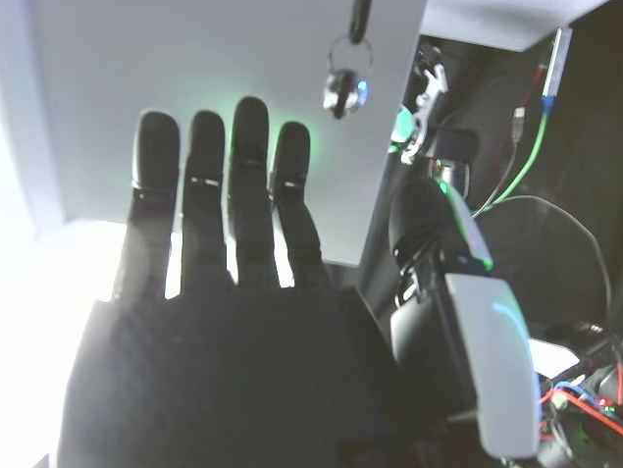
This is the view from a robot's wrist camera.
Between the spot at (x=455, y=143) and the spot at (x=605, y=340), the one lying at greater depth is the spot at (x=455, y=143).
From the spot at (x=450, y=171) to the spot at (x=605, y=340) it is 31.7 centimeters.
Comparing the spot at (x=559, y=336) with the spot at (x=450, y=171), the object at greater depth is the spot at (x=450, y=171).
